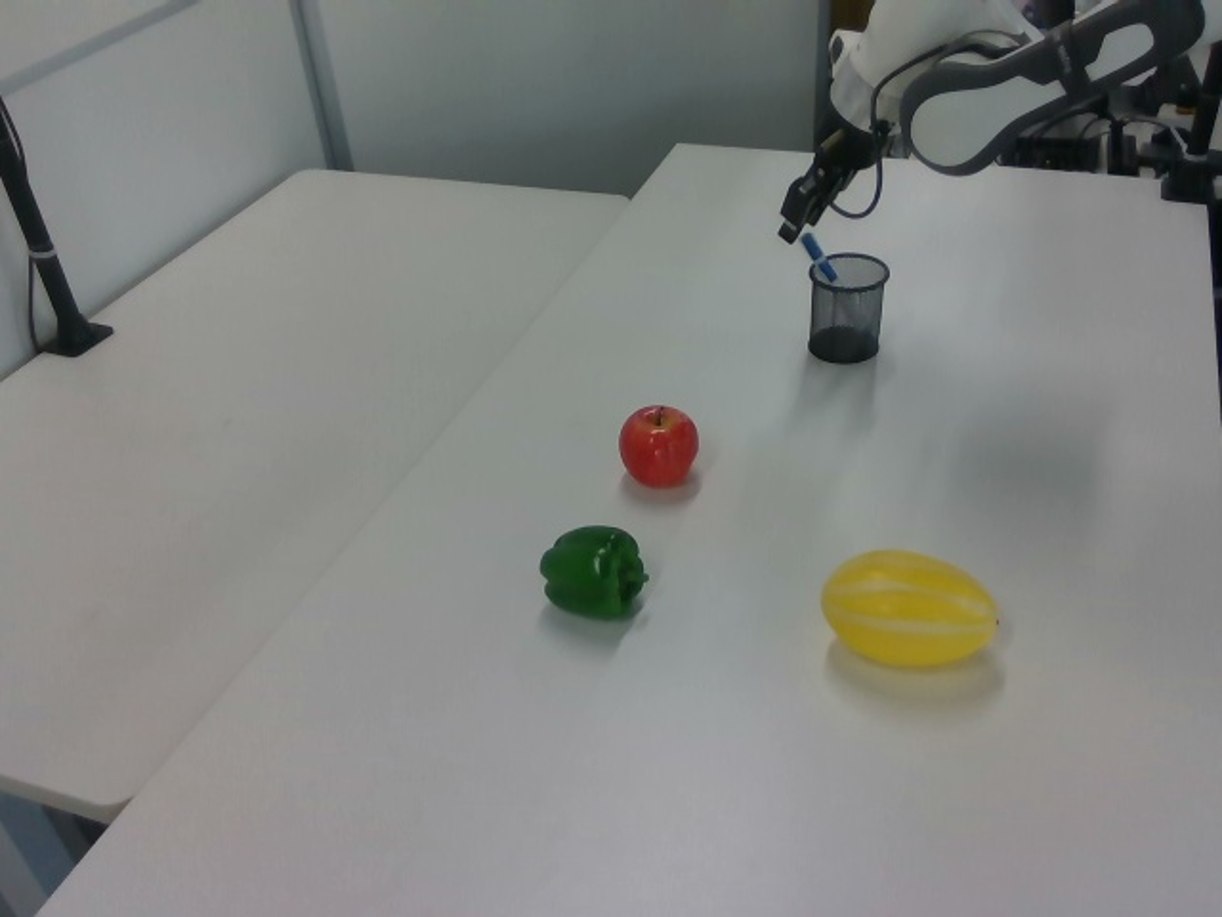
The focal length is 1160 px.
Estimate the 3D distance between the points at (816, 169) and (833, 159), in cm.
2.6
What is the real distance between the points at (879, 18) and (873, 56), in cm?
3.6
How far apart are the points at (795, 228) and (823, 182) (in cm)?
7.7
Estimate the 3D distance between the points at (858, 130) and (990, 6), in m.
0.18
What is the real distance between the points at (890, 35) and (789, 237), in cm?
27.4
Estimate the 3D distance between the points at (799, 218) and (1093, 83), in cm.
36.2
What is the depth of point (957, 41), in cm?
108.1
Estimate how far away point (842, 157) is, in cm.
120.0
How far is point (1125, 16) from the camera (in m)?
0.91
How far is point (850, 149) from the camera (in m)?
1.19
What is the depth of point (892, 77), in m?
1.11
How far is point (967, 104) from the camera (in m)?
1.00
